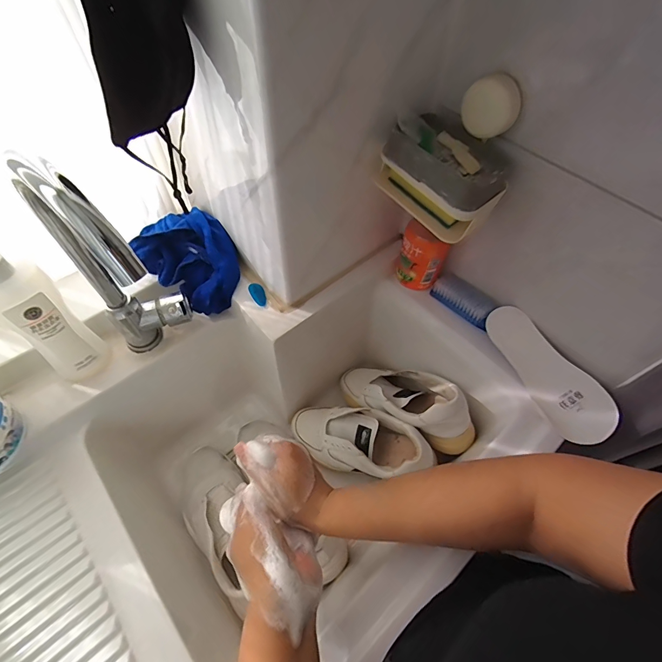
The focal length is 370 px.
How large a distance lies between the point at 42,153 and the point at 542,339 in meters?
0.68

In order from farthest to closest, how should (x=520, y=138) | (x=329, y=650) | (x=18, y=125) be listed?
(x=18, y=125), (x=520, y=138), (x=329, y=650)

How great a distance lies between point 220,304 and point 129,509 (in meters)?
0.30

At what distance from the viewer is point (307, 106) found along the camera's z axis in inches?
12.76

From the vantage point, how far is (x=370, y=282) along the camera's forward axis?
60.7 centimetres

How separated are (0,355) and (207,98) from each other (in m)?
0.47

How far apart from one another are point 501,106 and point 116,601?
62.2 cm

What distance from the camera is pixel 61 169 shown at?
49.1cm

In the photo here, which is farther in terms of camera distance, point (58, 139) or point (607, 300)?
point (58, 139)

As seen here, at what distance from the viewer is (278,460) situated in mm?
374

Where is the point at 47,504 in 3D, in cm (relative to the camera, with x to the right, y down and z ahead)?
(-32.4, 19.8, 42.6)

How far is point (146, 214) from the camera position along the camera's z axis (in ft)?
1.87

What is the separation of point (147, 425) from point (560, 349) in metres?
0.59

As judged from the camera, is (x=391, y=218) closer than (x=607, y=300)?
No

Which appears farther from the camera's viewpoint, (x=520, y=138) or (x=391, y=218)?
(x=391, y=218)

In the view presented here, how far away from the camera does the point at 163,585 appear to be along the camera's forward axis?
451mm

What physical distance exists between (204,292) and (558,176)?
44.5cm

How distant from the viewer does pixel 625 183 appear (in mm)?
334

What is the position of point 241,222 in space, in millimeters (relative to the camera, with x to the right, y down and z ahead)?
(-116, -141, 482)

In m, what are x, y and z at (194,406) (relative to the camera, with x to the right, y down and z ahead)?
(-0.227, 0.126, 0.617)

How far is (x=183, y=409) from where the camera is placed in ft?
1.98

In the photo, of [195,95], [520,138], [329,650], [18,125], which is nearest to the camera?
[329,650]

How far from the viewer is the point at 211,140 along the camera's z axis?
557mm
